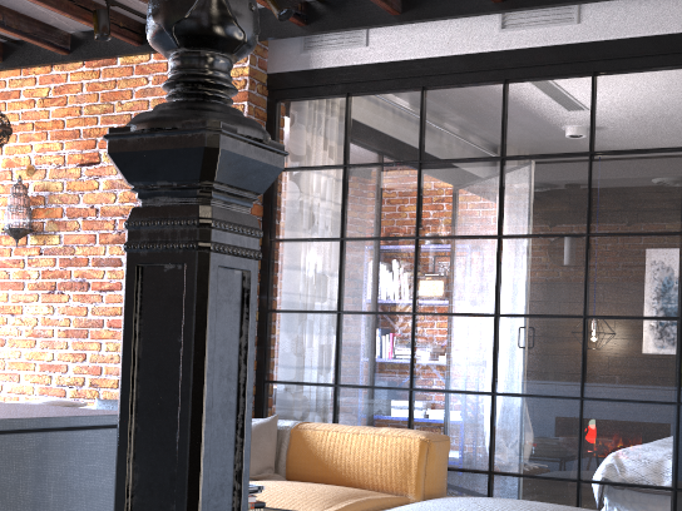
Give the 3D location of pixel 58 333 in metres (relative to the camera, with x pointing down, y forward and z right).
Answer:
(0.44, 6.28, -1.60)

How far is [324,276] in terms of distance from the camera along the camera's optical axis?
5.74 m

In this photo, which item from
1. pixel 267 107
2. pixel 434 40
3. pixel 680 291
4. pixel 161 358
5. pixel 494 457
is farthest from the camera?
pixel 267 107

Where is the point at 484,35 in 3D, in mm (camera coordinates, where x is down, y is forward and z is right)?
(-1051, 5422, 689)

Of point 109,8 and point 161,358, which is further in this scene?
point 109,8

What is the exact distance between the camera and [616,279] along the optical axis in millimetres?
5027

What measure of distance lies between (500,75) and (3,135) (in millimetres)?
2837

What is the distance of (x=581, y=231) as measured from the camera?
16.8ft

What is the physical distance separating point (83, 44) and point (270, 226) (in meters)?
1.54

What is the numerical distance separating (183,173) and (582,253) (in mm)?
3789

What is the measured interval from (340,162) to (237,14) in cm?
415

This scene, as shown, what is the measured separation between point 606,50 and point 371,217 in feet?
4.53

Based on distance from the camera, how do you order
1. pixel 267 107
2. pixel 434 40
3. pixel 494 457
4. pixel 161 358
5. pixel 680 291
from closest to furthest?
pixel 161 358 → pixel 680 291 → pixel 494 457 → pixel 434 40 → pixel 267 107

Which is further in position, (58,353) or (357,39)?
(58,353)

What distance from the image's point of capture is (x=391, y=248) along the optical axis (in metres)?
5.58

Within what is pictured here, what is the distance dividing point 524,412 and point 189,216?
3.84 metres

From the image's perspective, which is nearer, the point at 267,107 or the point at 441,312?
the point at 441,312

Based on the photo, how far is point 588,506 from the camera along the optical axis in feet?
16.3

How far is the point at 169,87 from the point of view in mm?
1643

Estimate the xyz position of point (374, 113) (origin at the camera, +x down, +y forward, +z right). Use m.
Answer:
(-0.72, 5.70, 0.17)

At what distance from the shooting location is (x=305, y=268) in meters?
5.80

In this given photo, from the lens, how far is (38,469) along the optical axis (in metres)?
1.71

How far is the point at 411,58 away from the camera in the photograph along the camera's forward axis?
18.4 ft
